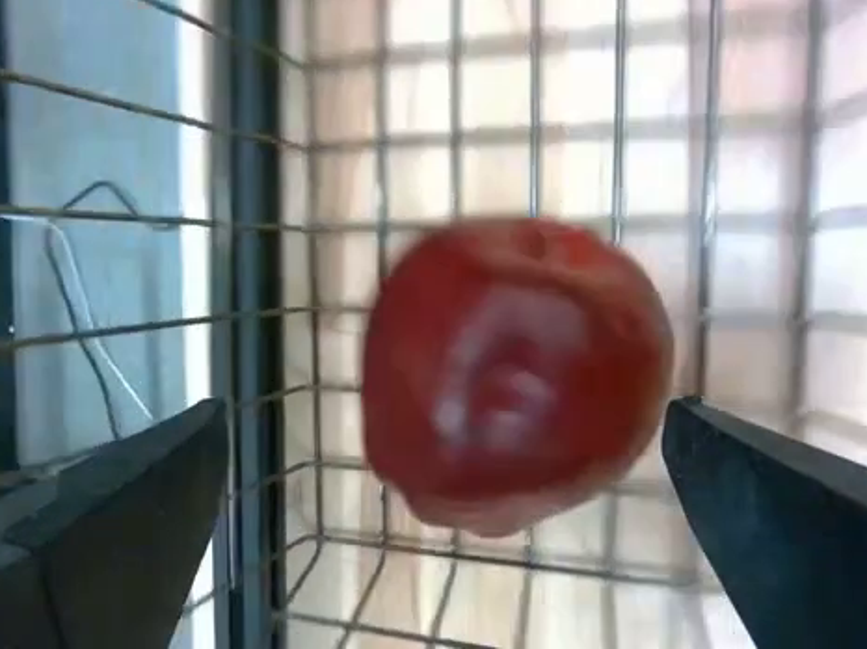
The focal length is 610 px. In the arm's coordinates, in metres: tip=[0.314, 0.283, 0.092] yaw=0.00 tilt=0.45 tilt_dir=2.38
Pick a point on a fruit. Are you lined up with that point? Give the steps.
Fruit: pixel (512, 374)
Going straight down, the gripper lands at: (478, 402)
Error right in the image ≈ 0.007 m
Error up in the image ≈ 0.007 m
Image right, in the arm's axes = (cos(yaw), sin(yaw)) = (cos(0.00), sin(0.00)) = (1.000, 0.000)
Image up, in the arm's axes = (-sin(yaw), cos(yaw)) = (0.000, 1.000)
Move = error right · image right + error up · image up = 0.007 · (1.000, 0.000) + 0.007 · (0.000, 1.000) = (0.007, 0.007) m
Target = tip + move = (0.314, 0.283) + (0.007, 0.007) = (0.321, 0.290) m
Length of the move = √(0.007² + 0.007²) = 0.010 m
Lined up (within 0.02 m)? 0.010 < 0.02, so yes
